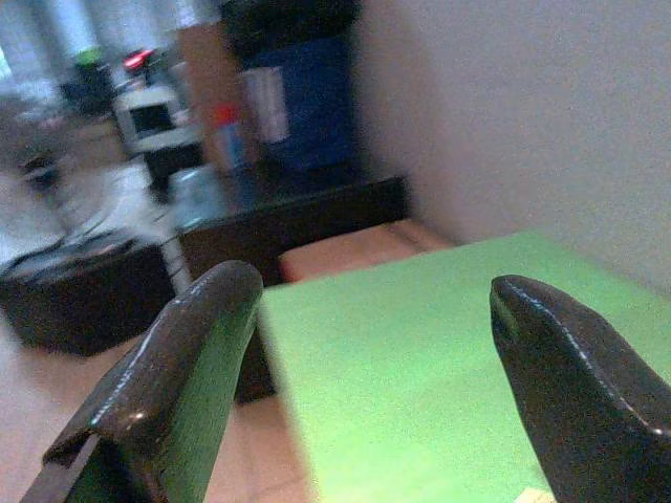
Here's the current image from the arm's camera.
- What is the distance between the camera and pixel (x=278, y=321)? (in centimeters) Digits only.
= 49.0
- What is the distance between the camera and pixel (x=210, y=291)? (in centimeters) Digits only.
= 8.3
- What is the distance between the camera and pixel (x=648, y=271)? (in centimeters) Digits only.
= 47.2
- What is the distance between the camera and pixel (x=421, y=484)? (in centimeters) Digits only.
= 29.9
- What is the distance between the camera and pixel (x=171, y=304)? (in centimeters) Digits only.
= 8.1
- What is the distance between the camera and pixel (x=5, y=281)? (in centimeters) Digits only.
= 115.5
